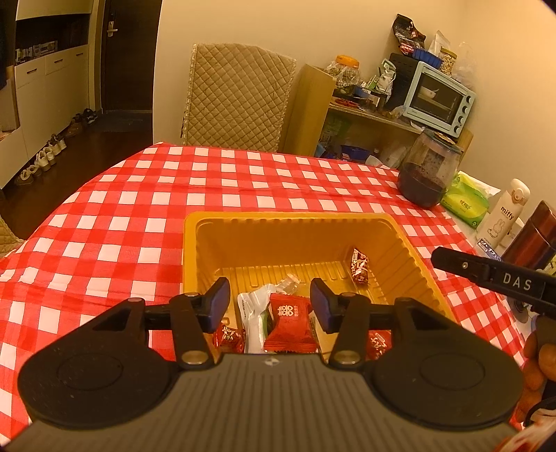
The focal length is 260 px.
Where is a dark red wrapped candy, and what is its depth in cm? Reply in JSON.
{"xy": [359, 266], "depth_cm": 32.3}
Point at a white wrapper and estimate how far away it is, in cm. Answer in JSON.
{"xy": [255, 306], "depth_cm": 24.8}
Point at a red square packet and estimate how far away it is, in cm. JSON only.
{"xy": [288, 322], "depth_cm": 21.0}
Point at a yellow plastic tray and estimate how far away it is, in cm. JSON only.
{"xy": [288, 217], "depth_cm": 29.5}
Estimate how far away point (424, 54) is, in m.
0.849
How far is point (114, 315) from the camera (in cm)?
7.7
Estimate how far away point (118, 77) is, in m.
2.236
